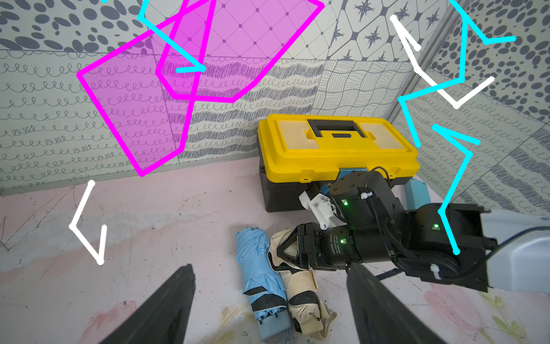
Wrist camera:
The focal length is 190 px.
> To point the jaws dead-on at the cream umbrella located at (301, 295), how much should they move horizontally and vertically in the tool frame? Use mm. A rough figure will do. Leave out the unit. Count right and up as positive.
[50, -233]
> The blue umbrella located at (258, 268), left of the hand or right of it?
left
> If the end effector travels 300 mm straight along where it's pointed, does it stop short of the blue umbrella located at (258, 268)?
No.
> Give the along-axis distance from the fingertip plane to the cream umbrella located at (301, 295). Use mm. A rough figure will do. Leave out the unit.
134
